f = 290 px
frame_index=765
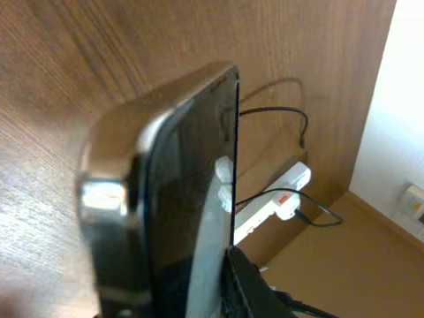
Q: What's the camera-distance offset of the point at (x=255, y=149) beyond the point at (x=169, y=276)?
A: Approx. 380 millimetres.
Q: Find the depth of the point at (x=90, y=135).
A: Approx. 257 millimetres.
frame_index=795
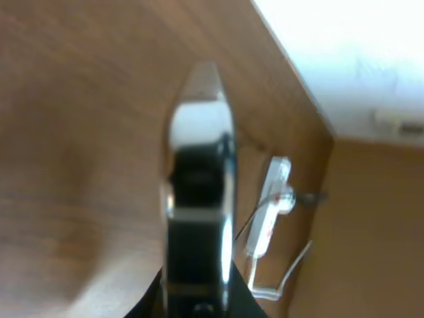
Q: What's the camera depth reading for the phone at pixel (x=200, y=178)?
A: Approx. 55 millimetres.
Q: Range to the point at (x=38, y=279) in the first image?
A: Approx. 327 millimetres.
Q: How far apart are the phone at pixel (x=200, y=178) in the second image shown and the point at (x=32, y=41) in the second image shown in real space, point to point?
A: Approx. 257 millimetres.
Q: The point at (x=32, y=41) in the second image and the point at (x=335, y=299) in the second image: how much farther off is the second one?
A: Approx. 617 millimetres.
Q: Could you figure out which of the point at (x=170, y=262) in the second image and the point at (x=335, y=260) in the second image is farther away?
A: The point at (x=335, y=260) in the second image.
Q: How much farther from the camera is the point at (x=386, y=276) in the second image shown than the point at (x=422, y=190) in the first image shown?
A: 140 millimetres.
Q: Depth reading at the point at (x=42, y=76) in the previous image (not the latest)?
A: Approx. 205 millimetres.
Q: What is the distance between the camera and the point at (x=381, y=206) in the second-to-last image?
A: Approx. 864 millimetres.
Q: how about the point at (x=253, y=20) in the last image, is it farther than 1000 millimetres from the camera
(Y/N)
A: N.
